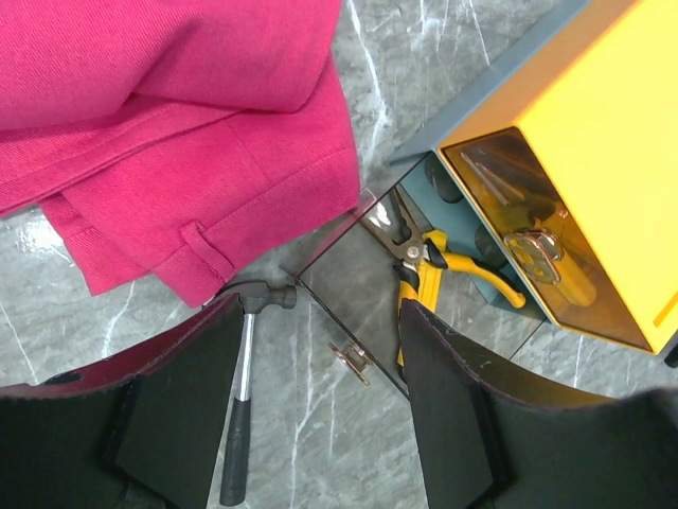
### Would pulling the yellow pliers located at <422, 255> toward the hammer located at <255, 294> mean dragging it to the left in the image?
yes

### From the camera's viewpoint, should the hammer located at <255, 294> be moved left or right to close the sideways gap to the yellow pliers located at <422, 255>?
right

